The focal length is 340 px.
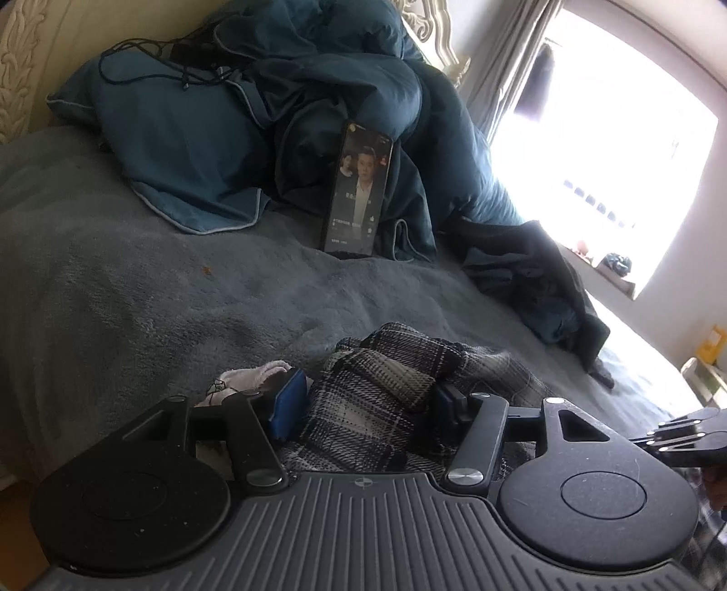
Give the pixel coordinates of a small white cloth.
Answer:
(250,373)

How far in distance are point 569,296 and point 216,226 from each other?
50.3 centimetres

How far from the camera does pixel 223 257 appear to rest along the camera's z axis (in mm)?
230

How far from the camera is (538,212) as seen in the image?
2.321 meters

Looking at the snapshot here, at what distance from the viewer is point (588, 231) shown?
2237 millimetres

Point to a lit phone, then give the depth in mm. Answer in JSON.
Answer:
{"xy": [359, 191], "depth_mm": 373}

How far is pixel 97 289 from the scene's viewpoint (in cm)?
14.1

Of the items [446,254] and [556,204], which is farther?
[556,204]

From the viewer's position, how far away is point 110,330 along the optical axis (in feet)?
0.428

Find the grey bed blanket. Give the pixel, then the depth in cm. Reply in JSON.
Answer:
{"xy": [136, 295], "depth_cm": 15.2}

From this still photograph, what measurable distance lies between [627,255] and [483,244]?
2456mm

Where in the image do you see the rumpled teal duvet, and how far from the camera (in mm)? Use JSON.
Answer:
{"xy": [318, 91], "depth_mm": 361}

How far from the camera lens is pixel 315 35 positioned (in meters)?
0.468

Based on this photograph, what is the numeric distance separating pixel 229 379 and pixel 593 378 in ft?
1.749

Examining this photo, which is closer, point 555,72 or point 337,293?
point 337,293

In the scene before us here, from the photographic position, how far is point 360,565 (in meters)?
0.042

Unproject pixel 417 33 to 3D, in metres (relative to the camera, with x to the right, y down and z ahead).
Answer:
(0.196, -1.011, 1.002)

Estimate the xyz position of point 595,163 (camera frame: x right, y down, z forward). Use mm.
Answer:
(1768, -1032, 2023)

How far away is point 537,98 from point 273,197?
236.0cm

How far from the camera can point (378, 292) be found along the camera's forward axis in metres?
0.324

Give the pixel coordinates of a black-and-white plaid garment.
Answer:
(386, 391)

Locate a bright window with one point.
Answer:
[613,159]

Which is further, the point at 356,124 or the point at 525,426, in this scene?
the point at 356,124
